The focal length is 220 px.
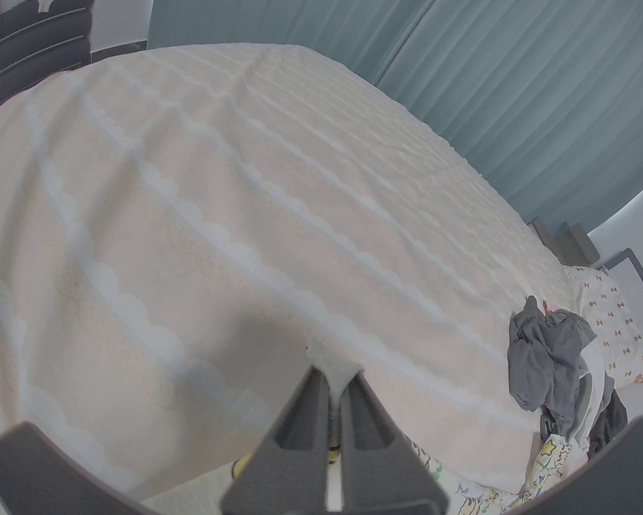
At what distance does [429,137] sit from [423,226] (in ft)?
1.84

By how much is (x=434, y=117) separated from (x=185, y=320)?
125.1cm

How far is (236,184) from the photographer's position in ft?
0.61

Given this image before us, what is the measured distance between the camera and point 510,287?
1.135ft

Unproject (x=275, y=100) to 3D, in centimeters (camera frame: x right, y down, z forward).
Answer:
(-7.8, -25.2, 30.8)

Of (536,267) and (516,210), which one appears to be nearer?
(536,267)

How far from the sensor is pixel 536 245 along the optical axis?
696 millimetres

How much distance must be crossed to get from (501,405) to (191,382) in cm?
31.5

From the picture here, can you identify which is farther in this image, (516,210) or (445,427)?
(516,210)

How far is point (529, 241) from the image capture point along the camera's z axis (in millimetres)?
658

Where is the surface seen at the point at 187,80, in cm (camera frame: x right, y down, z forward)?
(-20.1, -25.5, 24.1)

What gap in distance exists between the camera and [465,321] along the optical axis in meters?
0.23

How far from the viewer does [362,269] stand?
201 mm

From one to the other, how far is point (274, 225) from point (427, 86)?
113.6 cm

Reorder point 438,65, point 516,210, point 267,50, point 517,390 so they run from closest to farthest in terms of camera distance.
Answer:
1. point 517,390
2. point 267,50
3. point 438,65
4. point 516,210

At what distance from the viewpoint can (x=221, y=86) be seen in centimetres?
26.4

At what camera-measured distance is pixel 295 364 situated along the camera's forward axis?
0.14 metres

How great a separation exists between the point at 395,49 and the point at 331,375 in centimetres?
122.5

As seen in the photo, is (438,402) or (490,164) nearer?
(438,402)

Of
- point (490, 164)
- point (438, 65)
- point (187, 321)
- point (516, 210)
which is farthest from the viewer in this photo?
point (516, 210)

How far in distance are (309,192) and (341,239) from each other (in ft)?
0.20

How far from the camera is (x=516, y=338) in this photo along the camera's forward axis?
255 mm

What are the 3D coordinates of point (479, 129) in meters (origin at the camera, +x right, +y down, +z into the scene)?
(0.788, -0.638, 0.854)
